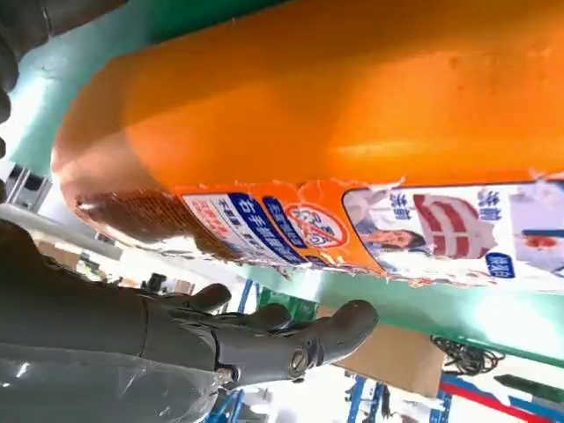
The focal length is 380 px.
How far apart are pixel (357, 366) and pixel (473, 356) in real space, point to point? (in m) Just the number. 0.20
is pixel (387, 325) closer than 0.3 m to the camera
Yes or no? No
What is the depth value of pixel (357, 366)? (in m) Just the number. 0.72
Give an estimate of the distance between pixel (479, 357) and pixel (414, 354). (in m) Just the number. 0.11
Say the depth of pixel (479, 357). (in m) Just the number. 0.67
